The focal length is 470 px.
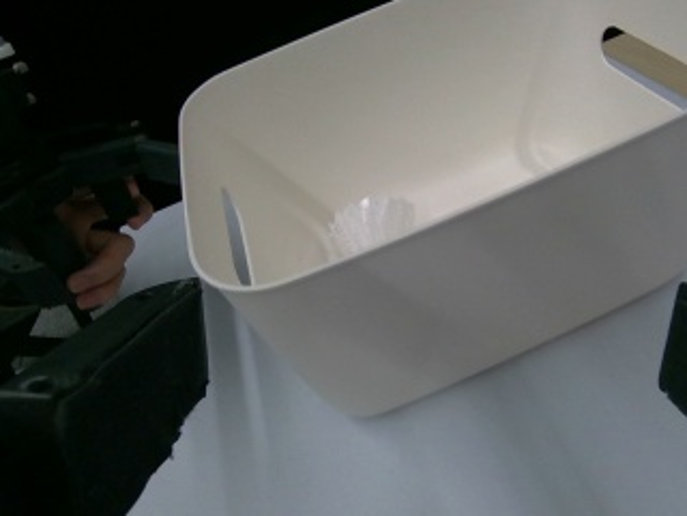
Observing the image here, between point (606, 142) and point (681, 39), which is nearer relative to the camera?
point (681, 39)

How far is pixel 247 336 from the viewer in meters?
0.342

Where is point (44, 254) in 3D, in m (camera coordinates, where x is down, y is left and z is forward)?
(-0.002, 0.176, 0.291)

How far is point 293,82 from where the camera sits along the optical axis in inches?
11.68

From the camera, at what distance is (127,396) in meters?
0.069

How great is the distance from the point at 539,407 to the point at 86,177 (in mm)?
288

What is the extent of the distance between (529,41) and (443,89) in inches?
2.77

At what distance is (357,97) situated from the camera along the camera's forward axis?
0.316 metres

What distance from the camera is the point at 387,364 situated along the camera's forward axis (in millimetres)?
223

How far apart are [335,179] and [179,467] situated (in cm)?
21.7

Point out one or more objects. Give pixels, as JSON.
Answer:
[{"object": "white shuttlecock", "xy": [370, 222]}]

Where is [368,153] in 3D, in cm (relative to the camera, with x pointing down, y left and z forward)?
(-7.7, -1.9, 34.6)

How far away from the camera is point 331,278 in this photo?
6.42 inches

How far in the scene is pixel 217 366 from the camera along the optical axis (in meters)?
0.333

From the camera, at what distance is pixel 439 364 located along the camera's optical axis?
0.777 ft

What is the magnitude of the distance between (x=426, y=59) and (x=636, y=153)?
185mm

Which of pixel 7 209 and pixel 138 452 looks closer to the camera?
pixel 138 452

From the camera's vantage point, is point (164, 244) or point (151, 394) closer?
point (151, 394)
